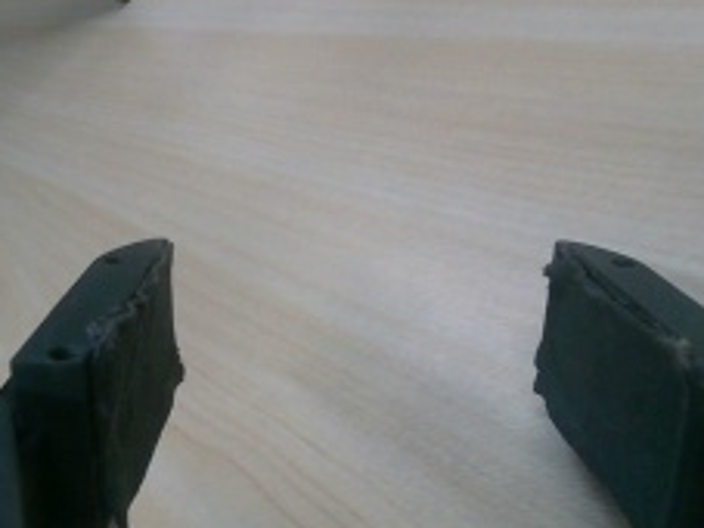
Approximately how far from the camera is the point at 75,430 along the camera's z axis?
0.220 ft

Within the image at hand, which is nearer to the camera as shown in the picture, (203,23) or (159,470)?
(159,470)

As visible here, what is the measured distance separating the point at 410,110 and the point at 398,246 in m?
0.04

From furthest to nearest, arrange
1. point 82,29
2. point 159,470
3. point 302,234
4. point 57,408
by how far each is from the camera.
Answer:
1. point 82,29
2. point 302,234
3. point 159,470
4. point 57,408

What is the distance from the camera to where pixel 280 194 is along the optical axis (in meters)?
0.17

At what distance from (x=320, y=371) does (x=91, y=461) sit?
0.07 metres

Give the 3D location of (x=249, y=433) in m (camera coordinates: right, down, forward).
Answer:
(-0.021, 0.034, 0.137)

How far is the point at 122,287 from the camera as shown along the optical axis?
0.08 m

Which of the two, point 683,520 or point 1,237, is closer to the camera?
point 683,520

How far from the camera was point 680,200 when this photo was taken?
0.12 metres

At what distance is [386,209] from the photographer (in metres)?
0.15

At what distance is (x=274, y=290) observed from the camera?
6.18 inches

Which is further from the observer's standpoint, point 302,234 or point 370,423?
point 302,234

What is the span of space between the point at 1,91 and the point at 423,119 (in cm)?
26.0

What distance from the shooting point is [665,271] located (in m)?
0.12

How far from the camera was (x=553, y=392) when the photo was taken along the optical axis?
0.10 metres

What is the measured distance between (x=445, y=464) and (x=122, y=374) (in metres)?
0.06

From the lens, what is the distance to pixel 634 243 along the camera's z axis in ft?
0.40

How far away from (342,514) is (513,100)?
96mm

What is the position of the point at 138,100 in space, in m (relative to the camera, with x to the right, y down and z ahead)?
(-0.081, -0.061, 0.247)

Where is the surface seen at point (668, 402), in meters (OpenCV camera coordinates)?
(0.031, 0.014, 0.071)

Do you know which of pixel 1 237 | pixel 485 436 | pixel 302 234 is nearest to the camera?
pixel 485 436
